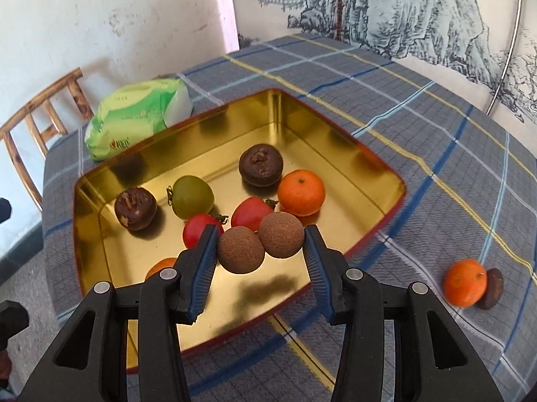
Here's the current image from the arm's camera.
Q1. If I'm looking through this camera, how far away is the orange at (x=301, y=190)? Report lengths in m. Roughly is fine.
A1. 0.17m.

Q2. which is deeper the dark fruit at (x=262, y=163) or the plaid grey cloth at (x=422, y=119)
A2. The plaid grey cloth.

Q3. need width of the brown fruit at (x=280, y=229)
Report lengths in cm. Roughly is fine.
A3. 2cm.

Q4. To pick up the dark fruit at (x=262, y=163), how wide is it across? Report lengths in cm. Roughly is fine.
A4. 4cm.

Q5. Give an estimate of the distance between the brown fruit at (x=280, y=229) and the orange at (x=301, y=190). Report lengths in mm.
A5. 65mm.

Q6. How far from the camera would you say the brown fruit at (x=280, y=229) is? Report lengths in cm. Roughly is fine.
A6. 11cm.

